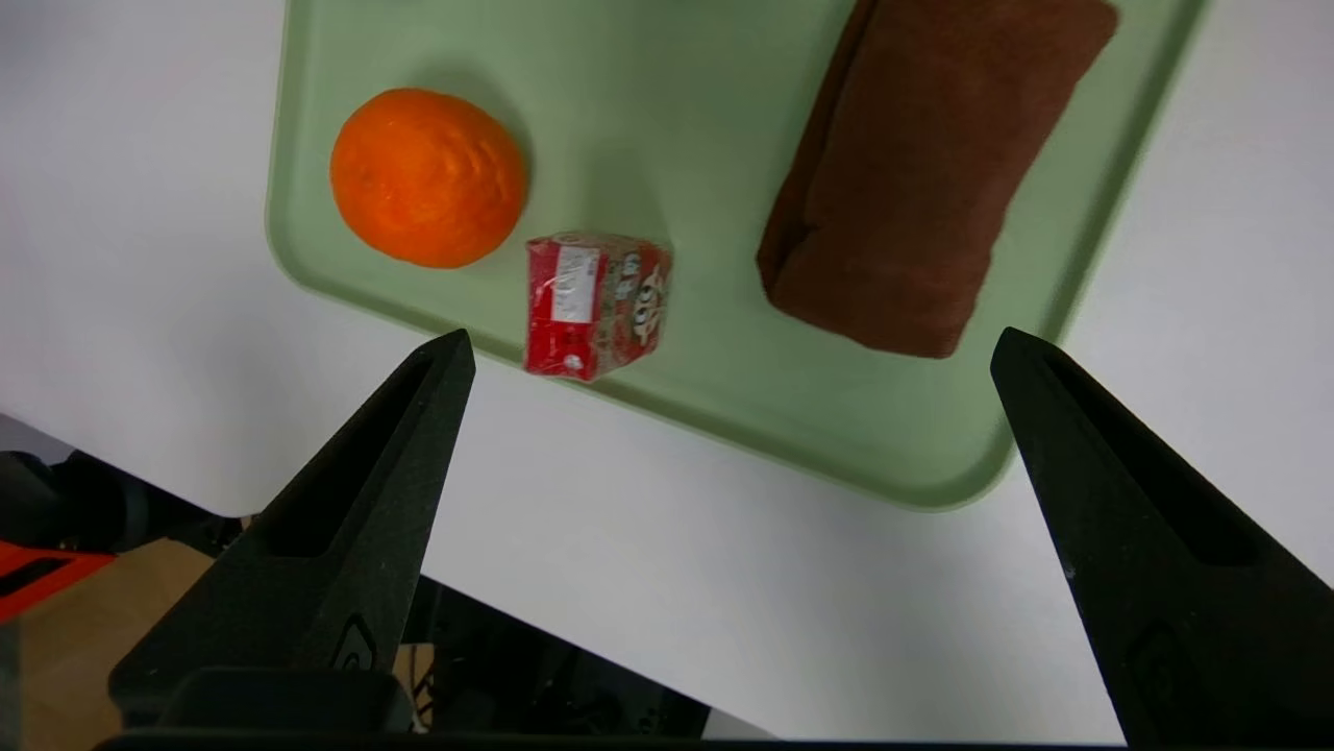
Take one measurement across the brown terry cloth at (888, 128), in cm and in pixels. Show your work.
Real span ≈ 7.8 cm
Opposite edges: (819, 94), (1014, 191)
Apparent span = √((1014 − 819)² + (191 − 94)²) = 218 px
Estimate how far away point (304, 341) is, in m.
0.379
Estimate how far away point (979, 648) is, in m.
0.300
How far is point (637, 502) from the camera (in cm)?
33.7
